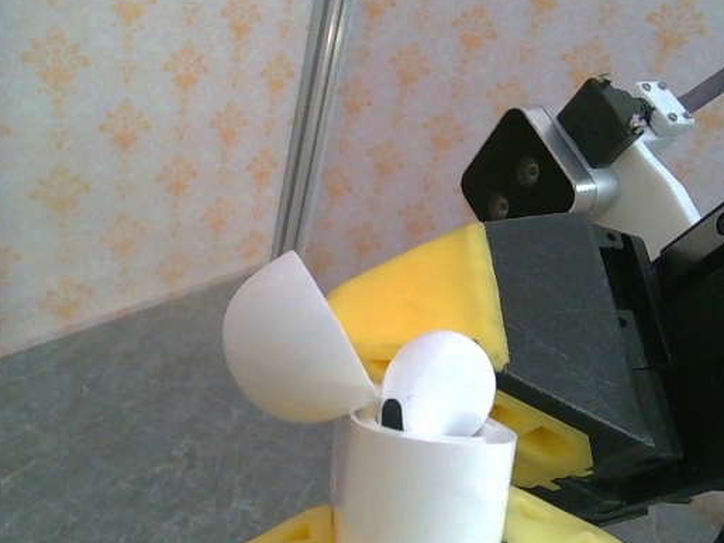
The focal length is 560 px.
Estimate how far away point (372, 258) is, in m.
0.829
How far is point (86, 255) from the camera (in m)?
0.609
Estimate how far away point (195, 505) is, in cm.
47.3
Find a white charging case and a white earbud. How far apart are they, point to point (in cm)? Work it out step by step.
White charging case: at (421, 511), depth ≈ 6.0 cm
White earbud: at (447, 381), depth ≈ 7.0 cm
Offset across the image ≈ 1.4 cm
Depth offset = 7.0 - 6.0 = 1.0 cm
Total distance = √(offset across the image² + depth offset²) = √(1.4² + 1.0²) = 1.7 cm
